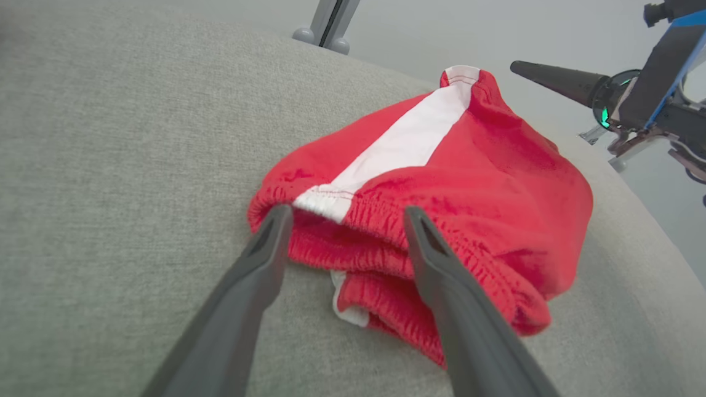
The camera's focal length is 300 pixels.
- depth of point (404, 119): 244 millimetres
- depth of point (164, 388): 53 millimetres
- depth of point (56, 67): 152 millimetres
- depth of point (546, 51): 709 millimetres
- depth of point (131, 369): 102 millimetres
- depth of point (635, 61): 799 millimetres
